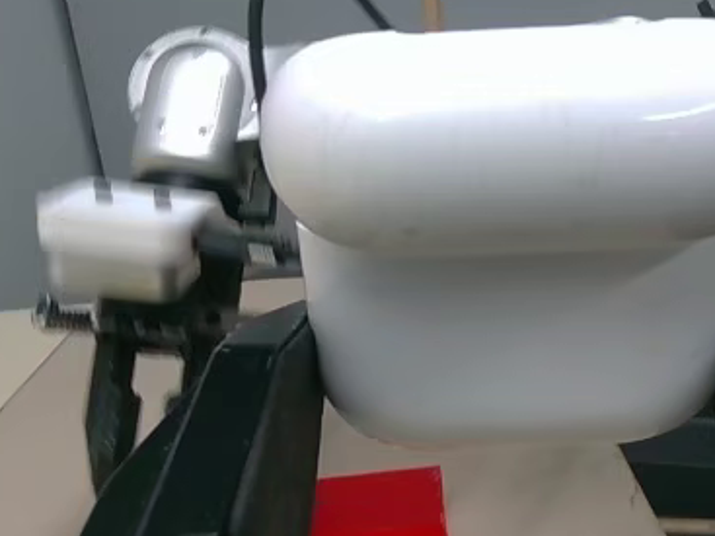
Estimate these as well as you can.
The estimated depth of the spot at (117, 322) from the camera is 12 inches.
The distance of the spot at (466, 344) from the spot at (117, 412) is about 10 inches.
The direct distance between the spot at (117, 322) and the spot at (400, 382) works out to 9 inches.
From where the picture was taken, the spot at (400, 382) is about 3 inches away.
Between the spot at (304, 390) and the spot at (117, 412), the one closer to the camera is the spot at (304, 390).
